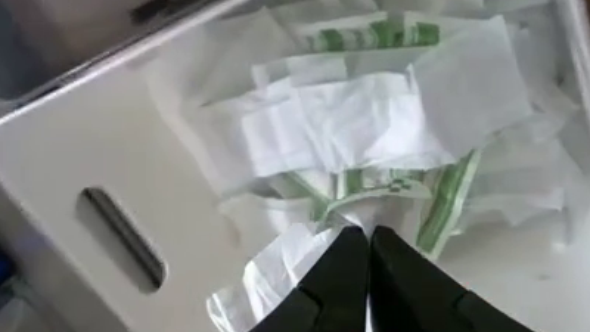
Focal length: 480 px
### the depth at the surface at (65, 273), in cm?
About 220.7 cm

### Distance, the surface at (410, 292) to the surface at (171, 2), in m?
About 0.171 m

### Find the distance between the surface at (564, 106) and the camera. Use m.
About 0.144 m

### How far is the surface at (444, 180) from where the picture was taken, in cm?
About 15.8 cm

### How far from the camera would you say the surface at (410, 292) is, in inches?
About 2.9 in

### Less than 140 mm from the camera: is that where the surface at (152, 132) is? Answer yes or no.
No

